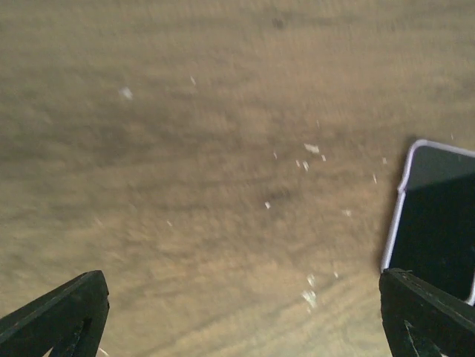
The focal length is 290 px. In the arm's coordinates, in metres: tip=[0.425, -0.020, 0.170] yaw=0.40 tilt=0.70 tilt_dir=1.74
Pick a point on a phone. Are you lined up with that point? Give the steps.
Phone: at (431, 239)
Spot straight below the gripper: (207, 267)
Offset right in the image ≈ 0.211 m
Offset up in the image ≈ 0.022 m
Image right, in the arm's axes = (cos(yaw), sin(yaw)) = (cos(0.40), sin(0.40)) = (0.921, 0.389)
Image up, in the arm's axes = (-sin(yaw), cos(yaw)) = (-0.389, 0.921)
Move = offset right × image right + offset up × image up = 0.211 × (0.921, 0.389) + 0.022 × (-0.389, 0.921) = (0.186, 0.102) m
Goal = tip + move = (0.425, -0.020) + (0.186, 0.102) = (0.611, 0.082) m
Length of the move = √(0.186² + 0.102²) = 0.212 m
Lined up (within 0.02 m)? 0.212 ≥ 0.02, so no
